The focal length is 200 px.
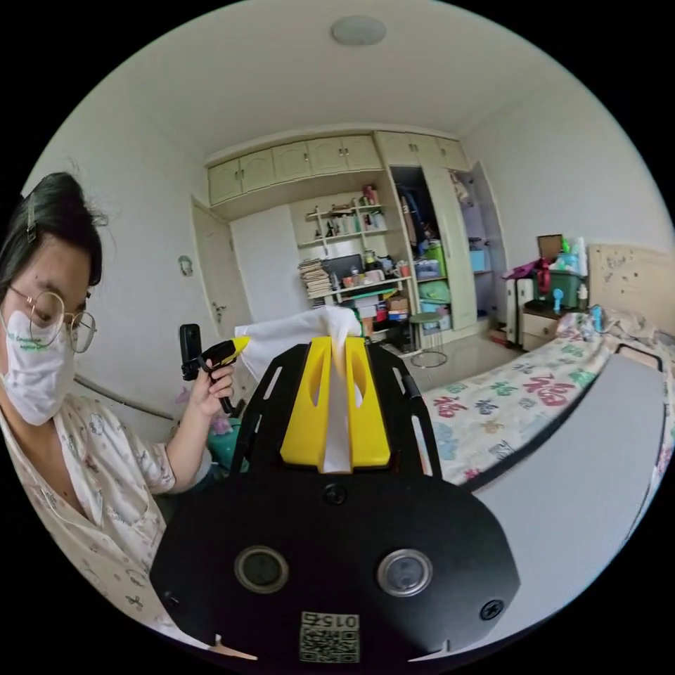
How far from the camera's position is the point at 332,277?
295.7 centimetres

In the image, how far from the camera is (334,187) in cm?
275.7

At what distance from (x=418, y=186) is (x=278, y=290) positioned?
3108 millimetres

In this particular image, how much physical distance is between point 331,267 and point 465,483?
3181 millimetres

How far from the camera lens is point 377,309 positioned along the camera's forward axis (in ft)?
10.917

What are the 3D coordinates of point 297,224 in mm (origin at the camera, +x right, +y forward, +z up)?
(-718, 3131, 2153)

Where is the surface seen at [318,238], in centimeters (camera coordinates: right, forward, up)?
(-34.1, 312.1, 183.0)

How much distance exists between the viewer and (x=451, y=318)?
303.8 centimetres

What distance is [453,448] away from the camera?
61.1 centimetres

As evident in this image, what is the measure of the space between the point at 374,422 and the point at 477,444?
0.799 meters

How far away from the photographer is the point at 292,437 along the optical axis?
0.066 m

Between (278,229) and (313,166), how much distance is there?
1.265 m

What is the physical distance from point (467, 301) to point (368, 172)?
264.9 centimetres

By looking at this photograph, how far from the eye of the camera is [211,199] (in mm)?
2280

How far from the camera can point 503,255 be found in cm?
233.0

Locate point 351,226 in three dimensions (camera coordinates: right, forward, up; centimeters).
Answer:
(22.2, 300.2, 201.0)

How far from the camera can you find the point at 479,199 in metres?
2.301

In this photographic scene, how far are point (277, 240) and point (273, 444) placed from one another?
12.587ft
